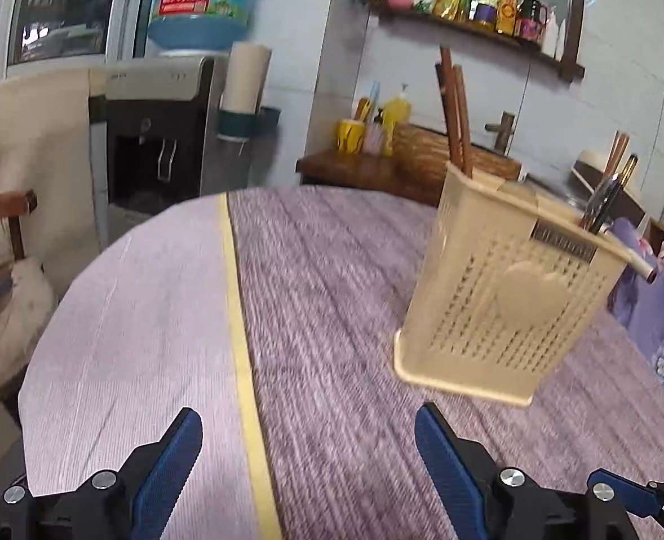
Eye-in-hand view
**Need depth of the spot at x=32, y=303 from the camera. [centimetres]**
Somewhere near 36.4 cm.

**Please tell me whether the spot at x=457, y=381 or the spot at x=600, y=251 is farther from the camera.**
The spot at x=457, y=381, it's more distant.

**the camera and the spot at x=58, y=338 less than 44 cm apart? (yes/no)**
Yes.

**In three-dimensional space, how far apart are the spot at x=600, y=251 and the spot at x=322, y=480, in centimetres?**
Roughly 22.3 cm.

